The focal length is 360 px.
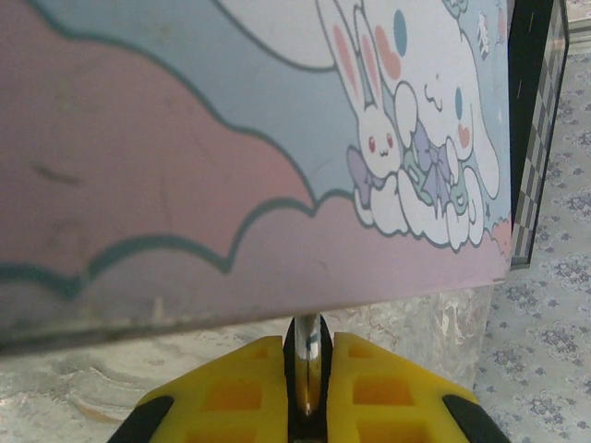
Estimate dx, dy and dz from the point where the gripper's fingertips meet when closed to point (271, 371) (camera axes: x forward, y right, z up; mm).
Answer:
(-21, -7, 5)

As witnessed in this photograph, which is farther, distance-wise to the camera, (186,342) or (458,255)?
(186,342)

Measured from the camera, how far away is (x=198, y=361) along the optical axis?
150 mm

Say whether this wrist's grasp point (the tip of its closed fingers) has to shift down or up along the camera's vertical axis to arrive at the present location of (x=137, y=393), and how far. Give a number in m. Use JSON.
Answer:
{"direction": "down", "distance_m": 0.028}

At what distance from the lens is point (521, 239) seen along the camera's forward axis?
18.87 inches

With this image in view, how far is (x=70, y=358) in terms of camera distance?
0.112 metres

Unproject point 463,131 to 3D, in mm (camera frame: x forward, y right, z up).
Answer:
(96, 44, 24)

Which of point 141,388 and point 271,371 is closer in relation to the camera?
point 271,371

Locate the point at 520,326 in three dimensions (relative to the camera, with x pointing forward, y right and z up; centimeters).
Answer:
(62.8, 38.6, -18.2)

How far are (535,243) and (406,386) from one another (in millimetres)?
697

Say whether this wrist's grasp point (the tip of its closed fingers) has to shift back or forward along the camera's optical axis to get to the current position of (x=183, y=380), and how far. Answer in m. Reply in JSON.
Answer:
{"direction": "back", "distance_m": 0.024}

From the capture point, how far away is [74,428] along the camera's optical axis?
0.381 ft

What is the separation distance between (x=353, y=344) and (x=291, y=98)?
58mm

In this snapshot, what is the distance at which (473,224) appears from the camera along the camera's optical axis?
99 mm

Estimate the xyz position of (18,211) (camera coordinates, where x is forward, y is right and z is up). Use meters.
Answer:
(0.034, -0.027, 0.001)

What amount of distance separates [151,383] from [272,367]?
0.281 ft

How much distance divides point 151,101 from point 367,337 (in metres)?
0.255

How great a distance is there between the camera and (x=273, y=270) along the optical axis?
0.157ft

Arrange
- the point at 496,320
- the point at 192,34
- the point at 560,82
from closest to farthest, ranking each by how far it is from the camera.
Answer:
1. the point at 192,34
2. the point at 560,82
3. the point at 496,320

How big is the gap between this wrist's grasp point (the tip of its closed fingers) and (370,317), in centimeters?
18.3

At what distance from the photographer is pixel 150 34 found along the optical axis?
3.9 centimetres

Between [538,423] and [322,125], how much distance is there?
2.444 feet

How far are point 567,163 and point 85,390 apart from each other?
764 mm

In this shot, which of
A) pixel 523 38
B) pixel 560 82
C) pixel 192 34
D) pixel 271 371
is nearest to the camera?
pixel 192 34

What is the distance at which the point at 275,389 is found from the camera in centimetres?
6.5

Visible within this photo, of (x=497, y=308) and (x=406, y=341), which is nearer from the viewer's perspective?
(x=406, y=341)

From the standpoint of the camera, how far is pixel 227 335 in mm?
161
